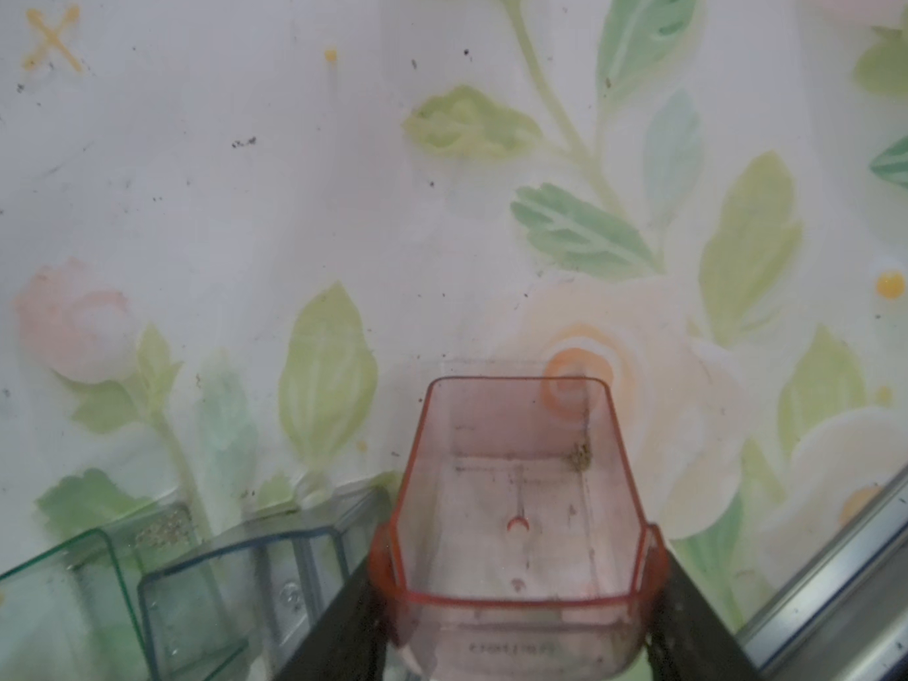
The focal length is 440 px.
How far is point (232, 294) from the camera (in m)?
0.15
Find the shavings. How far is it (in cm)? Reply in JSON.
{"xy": [579, 455], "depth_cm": 14.0}
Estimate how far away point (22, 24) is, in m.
0.15
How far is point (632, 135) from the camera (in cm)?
14.0
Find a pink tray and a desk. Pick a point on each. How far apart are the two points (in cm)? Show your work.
Pink tray: pixel (509, 508), depth ≈ 13.9 cm
Desk: pixel (236, 232), depth ≈ 14.6 cm
Gap in the image plane ≈ 12.2 cm
Depth gap = 14.6 - 13.9 = 0.7 cm
Total distance = sqrt(gap in the image plane^2 + depth gap^2) = sqrt(12.2^2 + 0.7^2) = 12.2 cm
